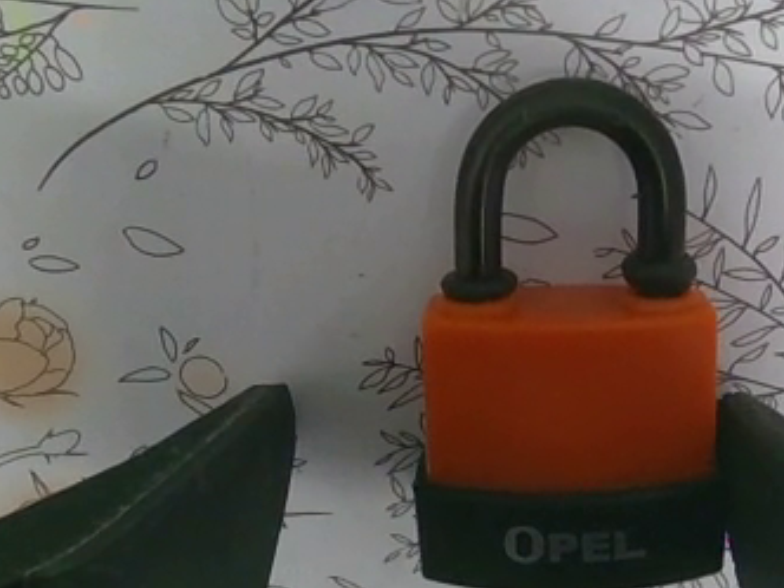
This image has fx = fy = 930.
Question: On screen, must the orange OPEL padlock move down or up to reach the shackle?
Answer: up

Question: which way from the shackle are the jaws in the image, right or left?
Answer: left

